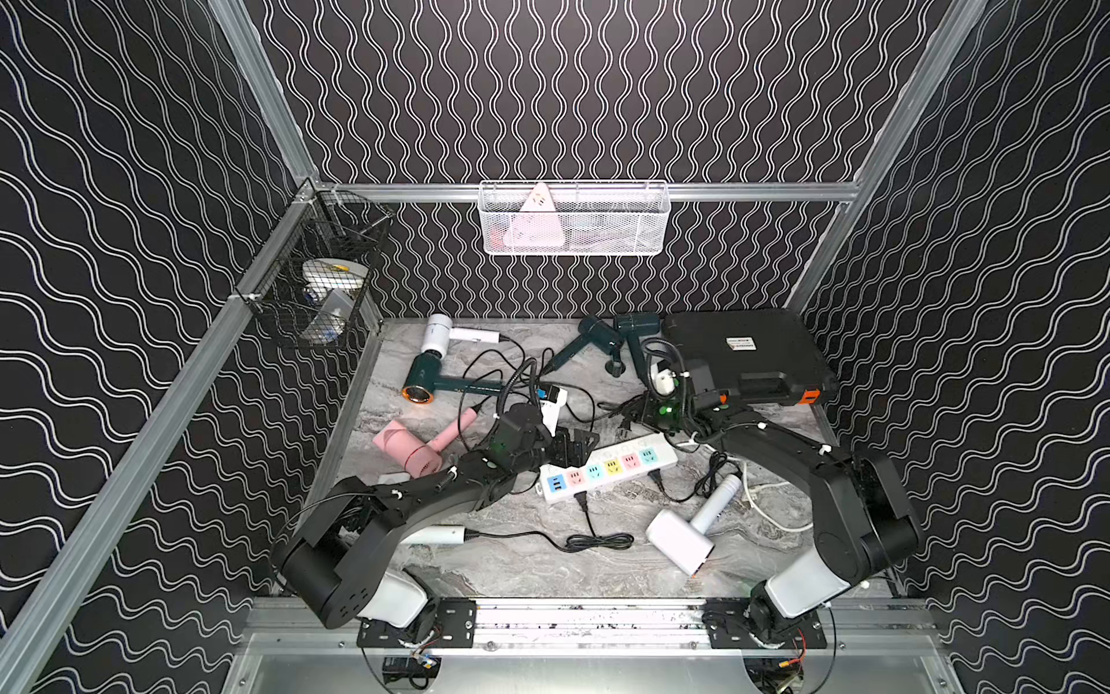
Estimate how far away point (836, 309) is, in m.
1.037
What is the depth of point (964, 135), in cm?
71.4
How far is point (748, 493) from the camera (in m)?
0.874
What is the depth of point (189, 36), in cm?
64.1
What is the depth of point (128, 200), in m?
0.543
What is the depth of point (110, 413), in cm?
52.0
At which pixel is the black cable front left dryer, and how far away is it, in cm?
(596, 539), 83.6 cm
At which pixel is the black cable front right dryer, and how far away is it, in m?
(707, 482), 0.923 m
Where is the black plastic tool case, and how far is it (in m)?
(770, 349), 1.075 m
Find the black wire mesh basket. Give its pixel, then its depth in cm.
(314, 286), 83.3 cm
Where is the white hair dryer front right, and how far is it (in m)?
(682, 541), 0.812 m
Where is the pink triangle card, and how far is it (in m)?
(537, 222), 0.933 m
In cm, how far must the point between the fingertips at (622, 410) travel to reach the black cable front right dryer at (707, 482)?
24.0
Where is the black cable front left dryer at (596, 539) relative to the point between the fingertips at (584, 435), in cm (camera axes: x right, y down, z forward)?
2.3, 19.8, -2.3
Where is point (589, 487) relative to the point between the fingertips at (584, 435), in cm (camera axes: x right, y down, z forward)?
1.4, 11.5, 4.5
